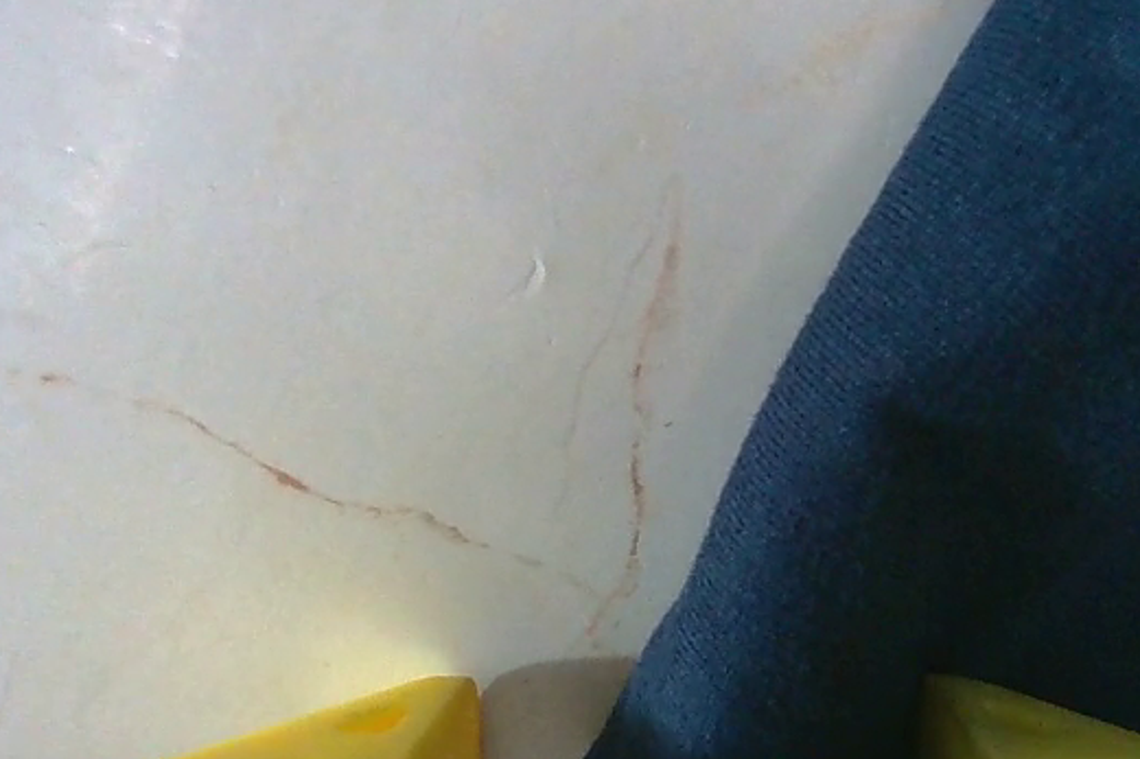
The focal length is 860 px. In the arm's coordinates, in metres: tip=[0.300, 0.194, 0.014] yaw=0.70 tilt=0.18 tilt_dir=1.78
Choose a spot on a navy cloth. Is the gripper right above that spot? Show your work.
Navy cloth: at (1066, 456)
Going straight down, the gripper lands at: (697, 718)
Error right in the image ≈ 0.035 m
Error up in the image ≈ 0.032 m
Image right, in the arm's axes = (cos(yaw), sin(yaw)) = (cos(0.70), sin(0.70)) = (0.765, 0.644)
Image up, in the arm's axes = (-sin(yaw), cos(yaw)) = (-0.644, 0.765)
Move = error right × image right + error up × image up = 0.035 × (0.765, 0.644) + 0.032 × (-0.644, 0.765) = (0.006, 0.047) m
Goal = tip + move = (0.300, 0.194) + (0.006, 0.047) = (0.306, 0.241) m
Length of the move = √(0.006² + 0.047²) = 0.047 m
Lined up (within 0.02 m)? 0.047 ≥ 0.02, so no
